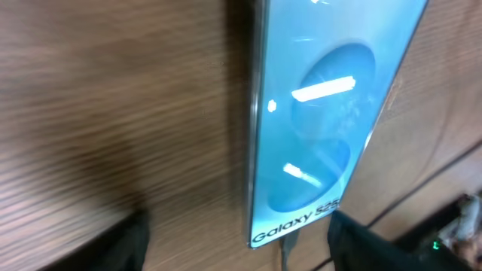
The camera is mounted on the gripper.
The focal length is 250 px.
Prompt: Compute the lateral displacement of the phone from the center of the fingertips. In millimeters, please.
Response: Right: 29 millimetres

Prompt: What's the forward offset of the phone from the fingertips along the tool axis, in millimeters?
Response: Approx. 9 millimetres

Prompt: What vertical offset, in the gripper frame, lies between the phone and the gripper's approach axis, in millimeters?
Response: Up: 65 millimetres

